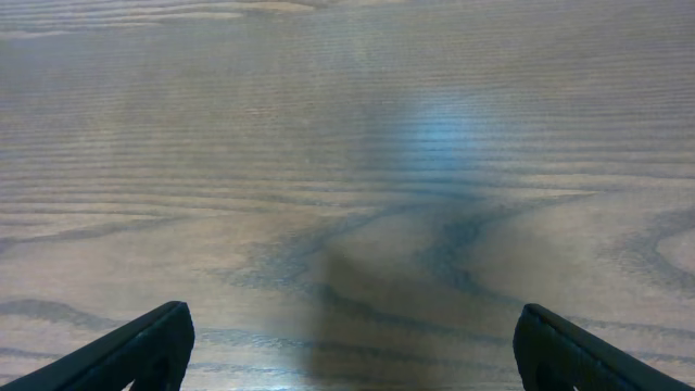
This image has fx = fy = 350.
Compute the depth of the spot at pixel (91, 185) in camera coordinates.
About 245 mm
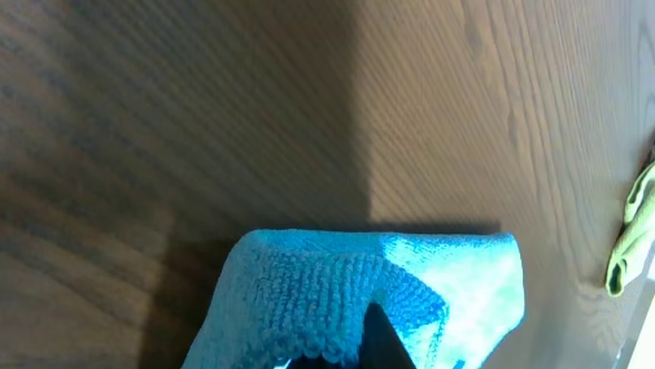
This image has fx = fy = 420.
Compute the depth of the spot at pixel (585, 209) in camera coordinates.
About 440 mm
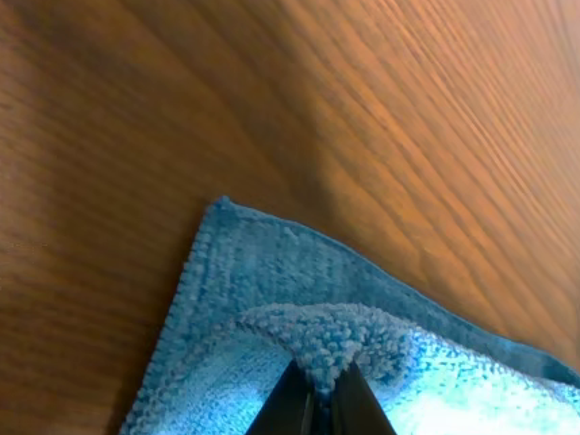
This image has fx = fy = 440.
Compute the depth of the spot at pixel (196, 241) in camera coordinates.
About 127 mm
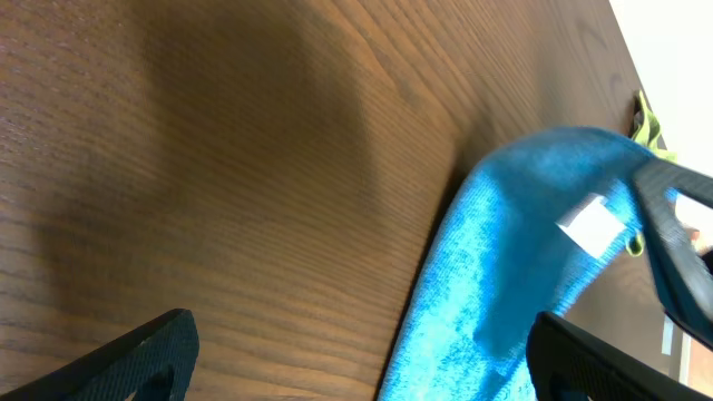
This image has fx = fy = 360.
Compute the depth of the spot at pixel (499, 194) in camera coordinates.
About 219 mm
